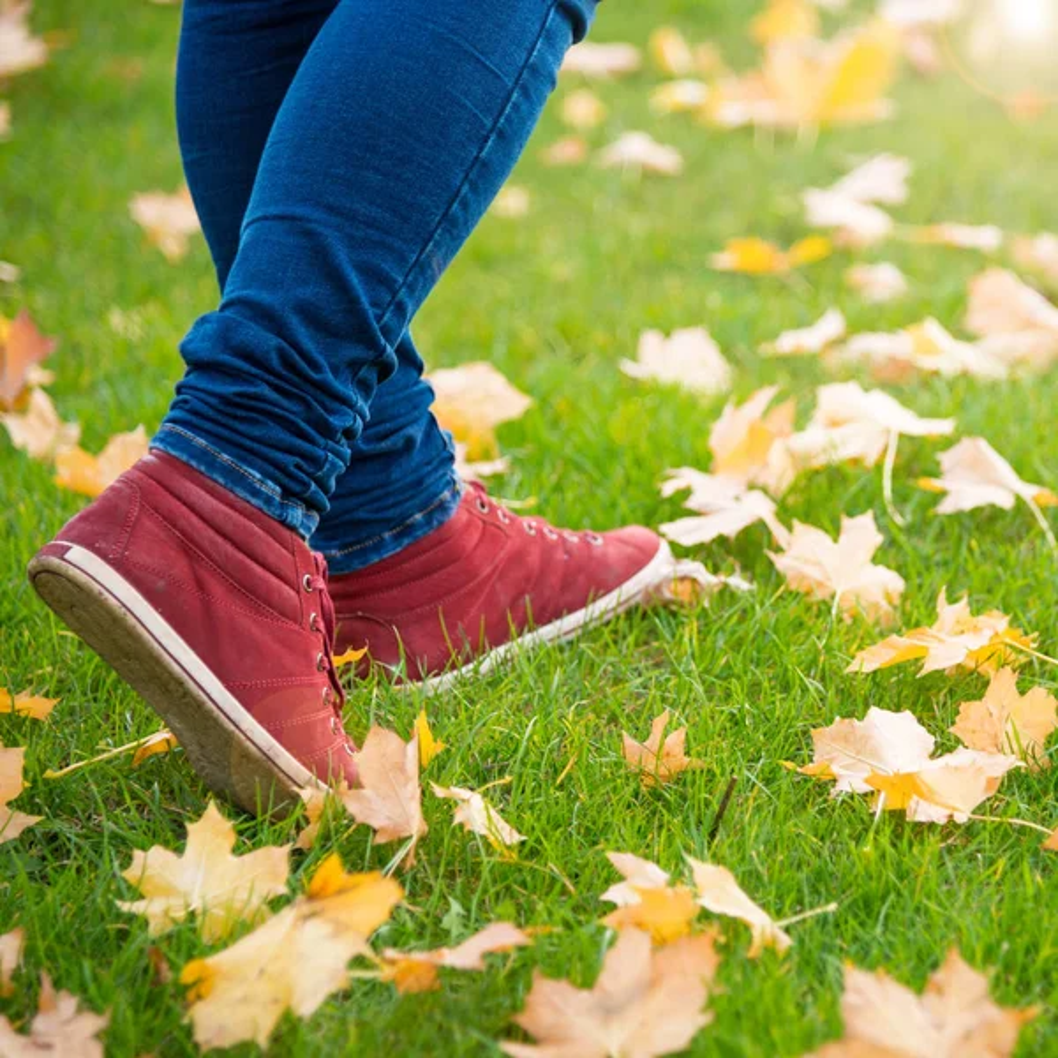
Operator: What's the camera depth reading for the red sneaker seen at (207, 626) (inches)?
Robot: 44.1 in
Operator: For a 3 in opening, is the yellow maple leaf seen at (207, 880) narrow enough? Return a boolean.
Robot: false
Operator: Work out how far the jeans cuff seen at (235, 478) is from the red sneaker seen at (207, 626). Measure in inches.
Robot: 3.4 in
